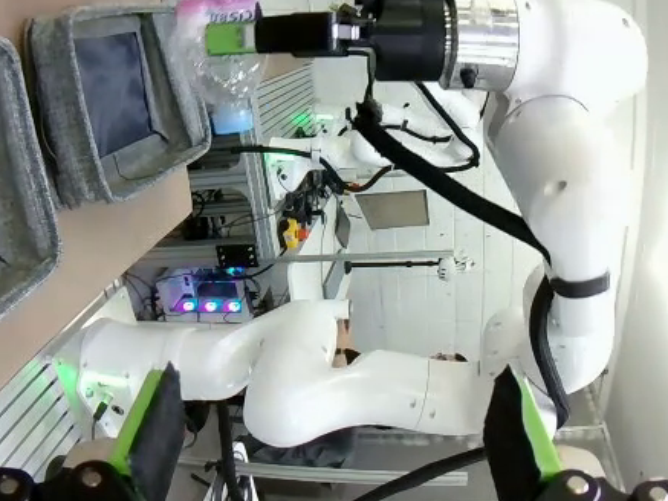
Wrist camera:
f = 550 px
Relative to the camera, the spot at <38, 173> sits at a depth of 45.0cm.
Relative to the camera, the spot at <522, 20> sits at a depth of 36.9cm.
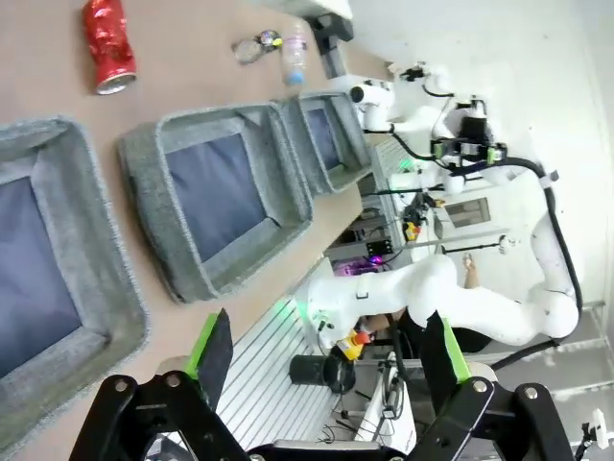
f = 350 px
Relative to the camera, the spot at <354, 57> sits at a depth of 180.5cm.
Relative to the camera, the spot at <262, 83> sits at a depth of 65.7cm.
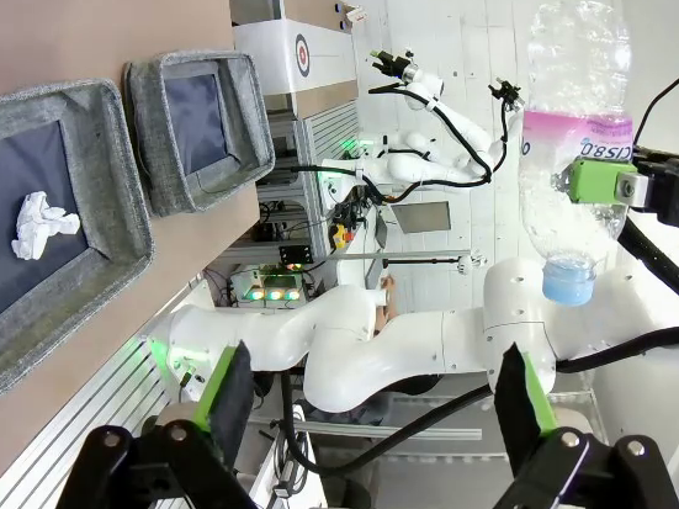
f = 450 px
Relative to the camera, the spot at <514, 72> sits at a depth of 279.5cm.
Relative to the camera, the spot at <599, 111> sits at a depth of 18.2cm.
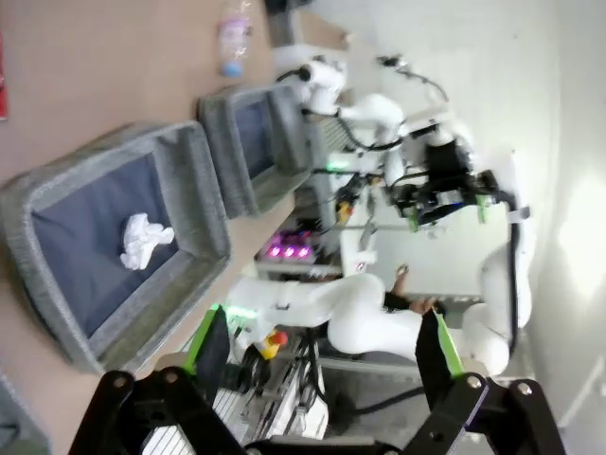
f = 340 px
Relative to the camera, the spot at <133, 273> sits at a depth of 41.1cm.
Relative to the camera, the spot at <118, 358> sits at a depth of 33.7cm.
